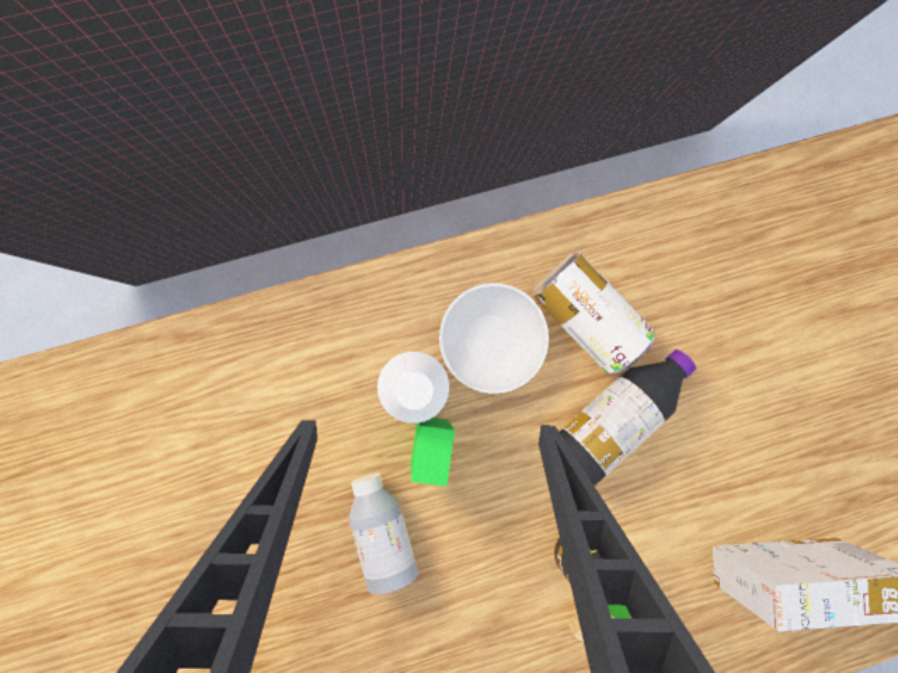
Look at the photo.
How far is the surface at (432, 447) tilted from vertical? around 90°
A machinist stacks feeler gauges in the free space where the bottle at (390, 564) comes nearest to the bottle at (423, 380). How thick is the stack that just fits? around 6.8 centimeters
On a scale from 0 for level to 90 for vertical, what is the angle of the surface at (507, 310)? around 39°
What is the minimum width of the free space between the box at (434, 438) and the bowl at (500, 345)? around 4.2 centimeters
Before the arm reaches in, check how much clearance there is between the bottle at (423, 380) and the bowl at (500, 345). around 0.7 centimeters
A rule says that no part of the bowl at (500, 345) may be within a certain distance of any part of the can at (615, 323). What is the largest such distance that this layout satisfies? around 0.6 centimeters
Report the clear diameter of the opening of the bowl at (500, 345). around 10.8 centimeters
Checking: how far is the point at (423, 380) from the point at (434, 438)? around 9.3 centimeters
